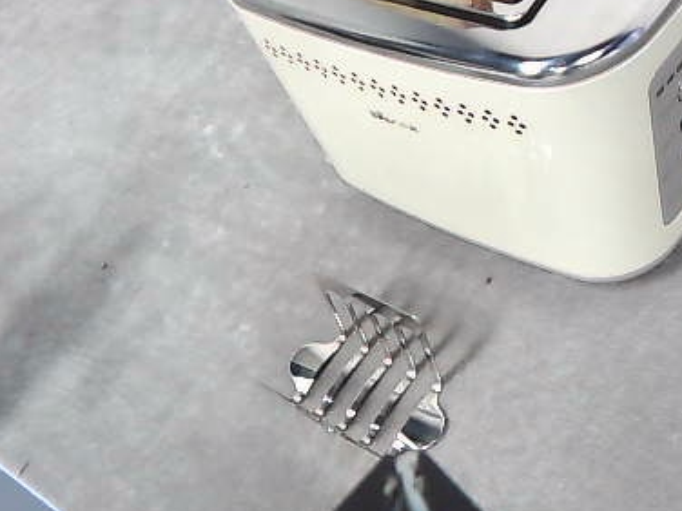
> how far between the spot at x=490, y=80 and the spot at x=617, y=363
Use centimetres.
About 18.2cm
> how far between the spot at x=666, y=129 and the spot at x=249, y=62
Use centimetres.
About 41.1cm
> how far between the spot at x=167, y=406 and the spot at x=414, y=260
Use centimetres.
About 18.6cm
> How far from the camera would you say the spot at x=97, y=439 is, in centimetres?
About 54.2cm
> Which lies at a shorter distance from the camera: the spot at x=666, y=129 or the spot at x=414, y=260?
The spot at x=666, y=129
> Is it the spot at x=249, y=62 or the spot at x=167, y=406 that's closer to the camera?
The spot at x=167, y=406
> Is the spot at x=490, y=80 farther from the camera than the spot at x=617, y=363, or is it the other way around?
The spot at x=617, y=363
